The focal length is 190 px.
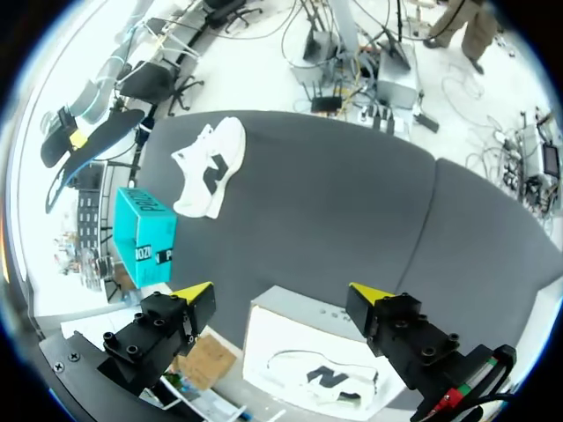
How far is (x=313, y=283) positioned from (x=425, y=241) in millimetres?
260

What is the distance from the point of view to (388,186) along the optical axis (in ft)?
1.071

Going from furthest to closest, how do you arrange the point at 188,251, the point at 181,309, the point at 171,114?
the point at 171,114 → the point at 188,251 → the point at 181,309

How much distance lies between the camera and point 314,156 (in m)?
0.395

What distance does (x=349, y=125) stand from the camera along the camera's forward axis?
362 mm

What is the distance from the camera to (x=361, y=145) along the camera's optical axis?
1.152 ft

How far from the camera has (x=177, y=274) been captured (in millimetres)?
599

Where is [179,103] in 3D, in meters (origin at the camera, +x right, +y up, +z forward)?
(-1.401, 1.488, 1.964)

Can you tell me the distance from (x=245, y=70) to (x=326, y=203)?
1.869 m

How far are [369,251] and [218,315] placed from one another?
0.484m

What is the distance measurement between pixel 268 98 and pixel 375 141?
1.304 meters

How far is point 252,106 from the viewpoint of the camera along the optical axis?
140.0cm

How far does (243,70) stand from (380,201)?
76.09 inches

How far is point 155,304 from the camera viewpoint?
0.062 meters

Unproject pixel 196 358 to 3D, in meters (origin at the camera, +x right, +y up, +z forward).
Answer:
(-0.815, -1.384, 1.208)

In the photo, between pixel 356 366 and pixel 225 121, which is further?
pixel 225 121

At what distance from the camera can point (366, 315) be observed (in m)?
0.075

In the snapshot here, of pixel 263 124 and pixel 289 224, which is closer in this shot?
pixel 289 224

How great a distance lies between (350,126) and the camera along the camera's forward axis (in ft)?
1.186

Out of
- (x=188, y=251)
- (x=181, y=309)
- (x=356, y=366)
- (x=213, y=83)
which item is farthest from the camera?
(x=213, y=83)

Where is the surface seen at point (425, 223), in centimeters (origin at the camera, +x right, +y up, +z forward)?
(28.8, -2.2, 28.9)

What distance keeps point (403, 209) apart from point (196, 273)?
0.614 meters

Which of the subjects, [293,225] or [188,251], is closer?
[293,225]
